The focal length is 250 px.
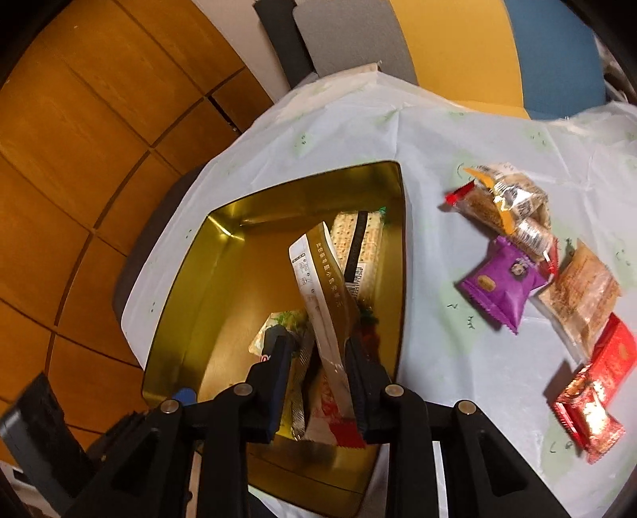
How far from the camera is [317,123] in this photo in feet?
1.236

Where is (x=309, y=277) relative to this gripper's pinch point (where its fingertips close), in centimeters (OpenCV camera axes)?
(-0.7, -3.7, 6.8)

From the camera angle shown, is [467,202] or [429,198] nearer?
[467,202]

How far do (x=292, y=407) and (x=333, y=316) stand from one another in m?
0.079

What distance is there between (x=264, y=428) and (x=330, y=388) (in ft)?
0.291

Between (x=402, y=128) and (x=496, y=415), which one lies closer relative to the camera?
(x=496, y=415)

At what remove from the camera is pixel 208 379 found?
0.245 meters

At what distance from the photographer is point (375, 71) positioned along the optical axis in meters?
0.522

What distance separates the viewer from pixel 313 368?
184 millimetres

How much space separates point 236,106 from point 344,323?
4.305 feet

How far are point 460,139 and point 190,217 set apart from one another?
20.54 inches

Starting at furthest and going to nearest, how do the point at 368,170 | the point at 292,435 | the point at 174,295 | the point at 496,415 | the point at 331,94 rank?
the point at 331,94 → the point at 174,295 → the point at 368,170 → the point at 292,435 → the point at 496,415

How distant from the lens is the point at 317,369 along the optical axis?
183 millimetres

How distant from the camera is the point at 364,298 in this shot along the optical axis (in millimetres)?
183

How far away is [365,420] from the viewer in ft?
0.215

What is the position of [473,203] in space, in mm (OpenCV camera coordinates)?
(134, -64, 172)

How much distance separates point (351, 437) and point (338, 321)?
0.274 ft

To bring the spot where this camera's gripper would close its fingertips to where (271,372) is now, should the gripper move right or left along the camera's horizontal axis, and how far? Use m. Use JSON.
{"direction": "left", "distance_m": 0.019}

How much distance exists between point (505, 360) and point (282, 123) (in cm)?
61.0

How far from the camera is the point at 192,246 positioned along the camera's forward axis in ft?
1.002

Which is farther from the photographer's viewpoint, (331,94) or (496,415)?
(331,94)

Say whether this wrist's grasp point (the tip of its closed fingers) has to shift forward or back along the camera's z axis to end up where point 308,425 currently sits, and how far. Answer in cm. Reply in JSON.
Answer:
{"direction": "forward", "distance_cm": 3.3}

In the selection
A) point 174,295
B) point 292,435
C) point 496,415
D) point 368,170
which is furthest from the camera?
point 174,295

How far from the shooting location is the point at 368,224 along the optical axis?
0.208m

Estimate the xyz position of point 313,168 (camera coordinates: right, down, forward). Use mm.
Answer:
(-4, -158, 329)

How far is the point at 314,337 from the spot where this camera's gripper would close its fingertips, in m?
0.060

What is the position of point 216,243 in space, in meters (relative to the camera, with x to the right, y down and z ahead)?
(-0.148, -0.052, 0.342)
